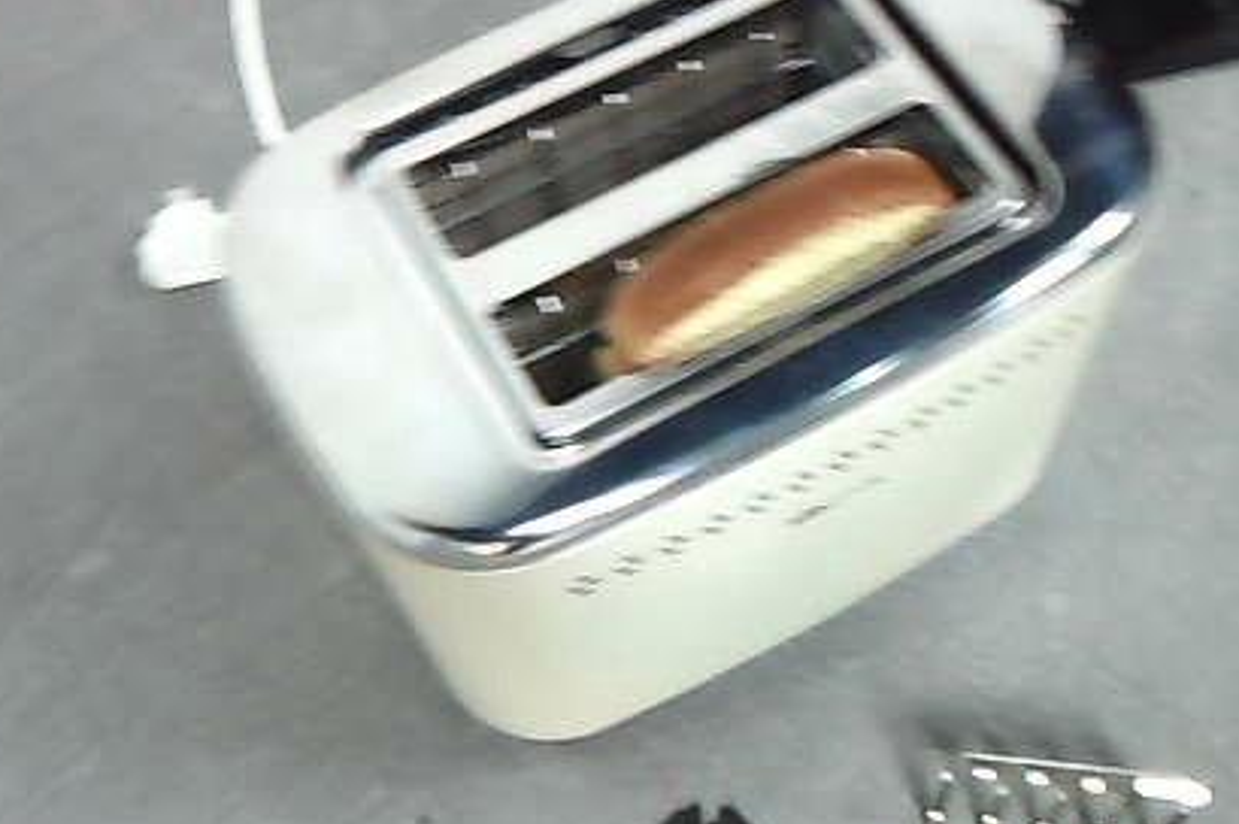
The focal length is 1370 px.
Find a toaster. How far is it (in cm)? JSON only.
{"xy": [592, 540], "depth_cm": 34.7}
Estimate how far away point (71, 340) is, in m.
0.58
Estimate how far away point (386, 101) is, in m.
0.39
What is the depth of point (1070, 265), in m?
0.37
